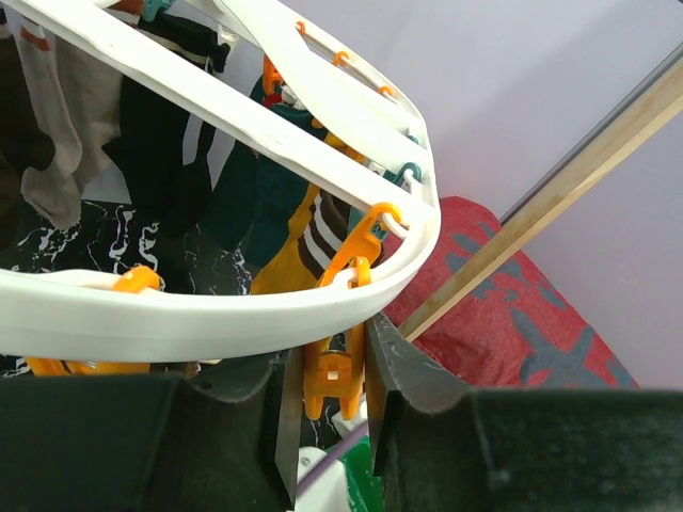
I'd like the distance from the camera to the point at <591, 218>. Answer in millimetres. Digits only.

840

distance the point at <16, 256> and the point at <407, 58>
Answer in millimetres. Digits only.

590

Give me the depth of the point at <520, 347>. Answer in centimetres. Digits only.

62.7

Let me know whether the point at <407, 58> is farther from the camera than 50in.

no

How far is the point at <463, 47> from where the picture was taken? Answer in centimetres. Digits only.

59.5

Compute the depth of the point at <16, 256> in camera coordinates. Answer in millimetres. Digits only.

536

